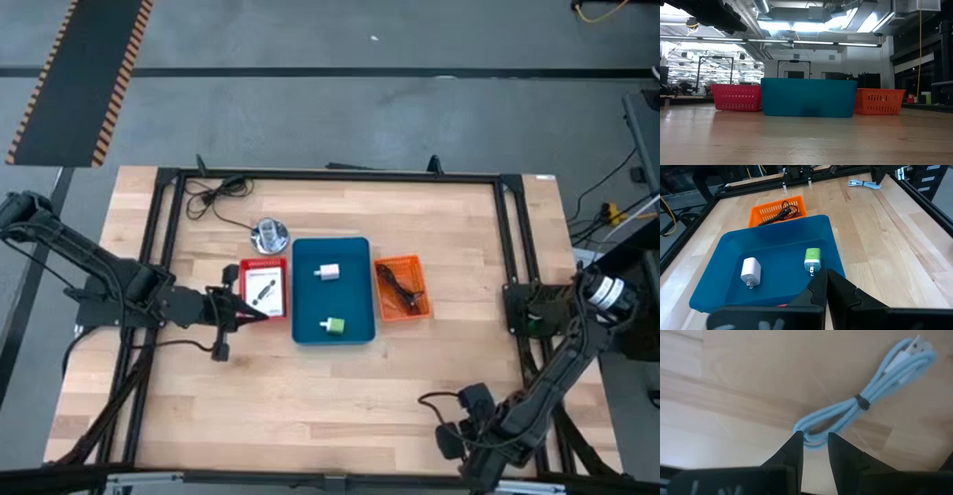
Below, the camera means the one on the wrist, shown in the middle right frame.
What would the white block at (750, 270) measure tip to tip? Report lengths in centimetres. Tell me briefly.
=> 6.4cm end to end.
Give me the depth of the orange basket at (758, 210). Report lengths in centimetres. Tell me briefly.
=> Looks like 45.0cm.
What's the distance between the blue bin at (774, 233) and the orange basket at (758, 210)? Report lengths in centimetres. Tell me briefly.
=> I get 13.7cm.
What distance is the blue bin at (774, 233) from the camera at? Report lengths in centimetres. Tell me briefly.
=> About 36.2cm.
